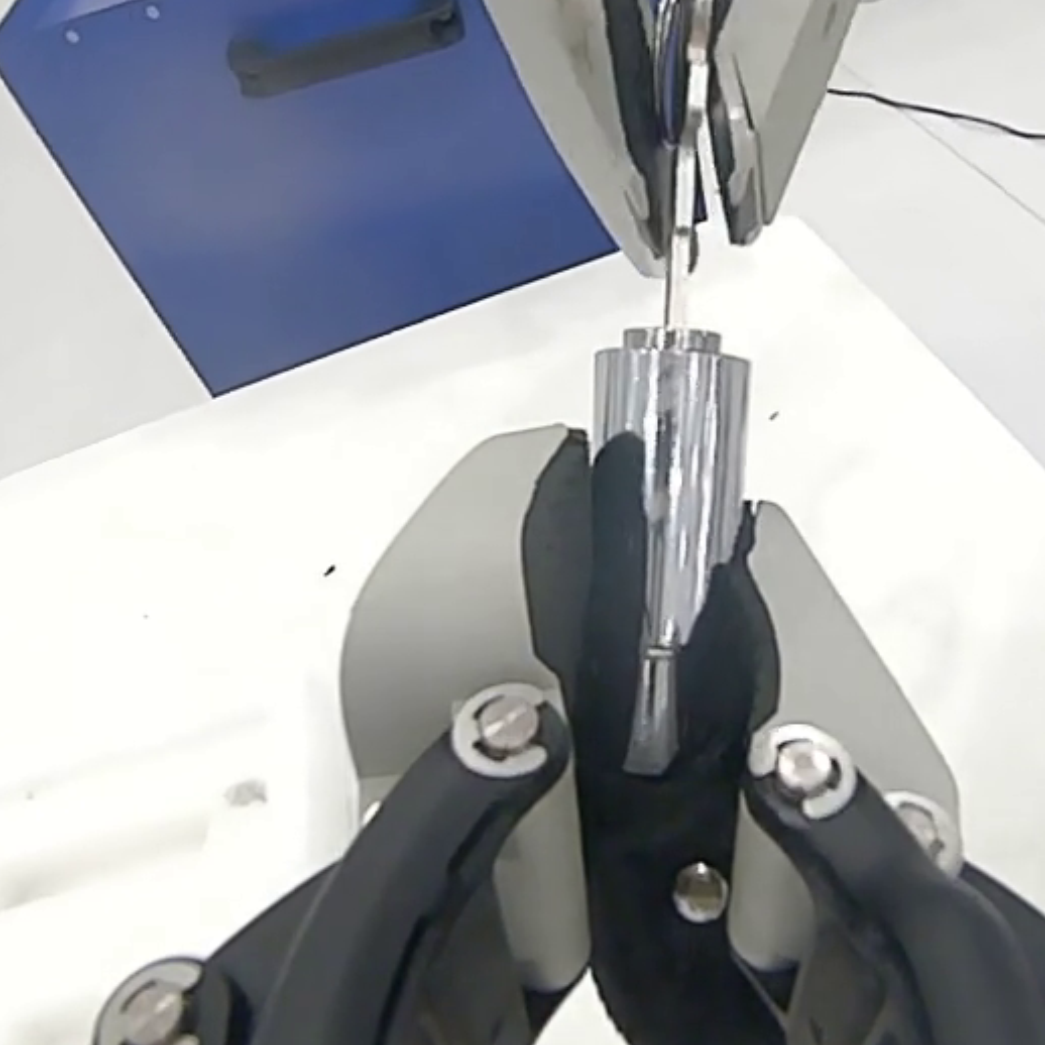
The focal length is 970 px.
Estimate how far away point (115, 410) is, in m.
1.669
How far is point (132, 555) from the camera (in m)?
0.549
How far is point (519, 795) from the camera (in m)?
0.086
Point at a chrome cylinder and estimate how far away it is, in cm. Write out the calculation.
Position in the image: (674, 392)
Opposite edges: (661, 770), (673, 330)
Apparent size = sqrt((673 - 661)^2 + (770 - 330)^2) = 440 px
Actual size: about 5.0 cm
Distance from the camera = focal length * actual size / apparent size = 970 * 5.0 / 440 = 11.0 cm
